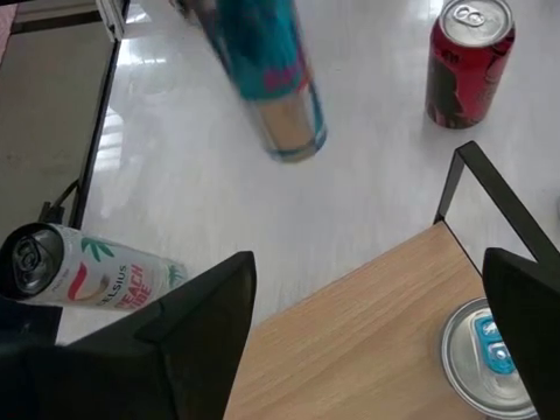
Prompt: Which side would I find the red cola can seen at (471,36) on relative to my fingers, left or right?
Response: right

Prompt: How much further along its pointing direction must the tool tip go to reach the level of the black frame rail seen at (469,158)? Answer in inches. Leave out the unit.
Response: 3.9

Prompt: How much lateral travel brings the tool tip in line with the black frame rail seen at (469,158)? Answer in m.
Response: right by 0.061

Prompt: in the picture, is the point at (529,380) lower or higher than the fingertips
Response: lower

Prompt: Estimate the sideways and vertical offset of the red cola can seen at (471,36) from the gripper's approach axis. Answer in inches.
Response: right by 3.7, then up by 3.1

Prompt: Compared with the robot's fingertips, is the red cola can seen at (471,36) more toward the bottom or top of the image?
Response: top

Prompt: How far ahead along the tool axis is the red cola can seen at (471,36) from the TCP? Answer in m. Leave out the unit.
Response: 0.212

